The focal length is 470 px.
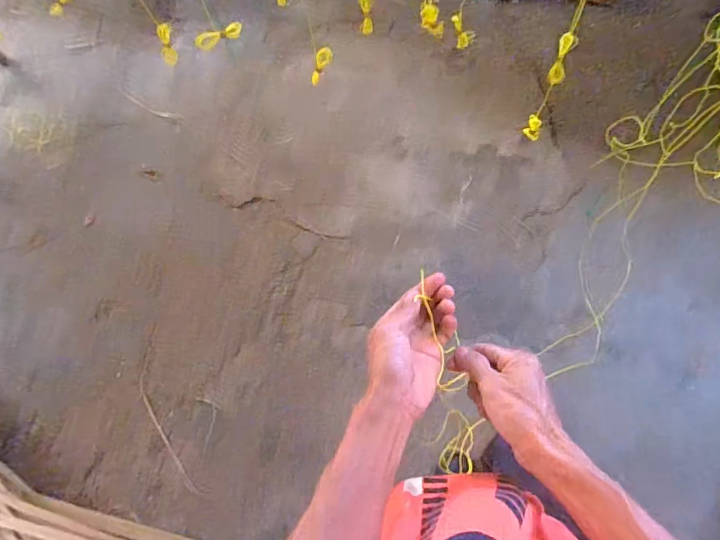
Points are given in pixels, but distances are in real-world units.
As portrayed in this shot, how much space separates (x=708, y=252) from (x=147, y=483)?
4.943 feet

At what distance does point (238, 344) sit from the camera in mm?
1296

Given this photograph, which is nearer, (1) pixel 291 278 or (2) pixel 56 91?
(1) pixel 291 278

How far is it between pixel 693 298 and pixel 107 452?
1.53 meters

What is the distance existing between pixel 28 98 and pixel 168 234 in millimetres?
726

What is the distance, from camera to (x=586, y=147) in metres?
1.22

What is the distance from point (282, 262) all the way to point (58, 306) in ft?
2.25

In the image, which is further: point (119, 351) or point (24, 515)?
point (119, 351)

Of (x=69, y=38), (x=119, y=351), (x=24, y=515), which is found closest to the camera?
(x=24, y=515)

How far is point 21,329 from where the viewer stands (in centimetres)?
137.4

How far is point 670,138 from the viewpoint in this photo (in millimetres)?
787

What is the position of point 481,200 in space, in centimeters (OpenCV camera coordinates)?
(34.2, -19.8, 133.6)

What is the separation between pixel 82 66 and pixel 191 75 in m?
0.36

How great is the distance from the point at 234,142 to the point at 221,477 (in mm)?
963

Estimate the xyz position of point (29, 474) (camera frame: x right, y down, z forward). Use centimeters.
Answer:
(-82.9, 51.3, 119.7)

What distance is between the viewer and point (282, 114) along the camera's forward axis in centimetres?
146.3

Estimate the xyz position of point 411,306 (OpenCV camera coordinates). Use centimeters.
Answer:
(4.5, 3.1, 41.5)

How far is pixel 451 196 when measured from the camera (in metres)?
1.35

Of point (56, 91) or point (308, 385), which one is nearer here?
point (308, 385)

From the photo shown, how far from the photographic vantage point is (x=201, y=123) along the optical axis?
1.48 meters

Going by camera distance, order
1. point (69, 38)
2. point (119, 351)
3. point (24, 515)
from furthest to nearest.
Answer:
point (69, 38)
point (119, 351)
point (24, 515)

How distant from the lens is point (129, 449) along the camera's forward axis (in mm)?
1239

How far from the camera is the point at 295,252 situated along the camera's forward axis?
1.37 meters
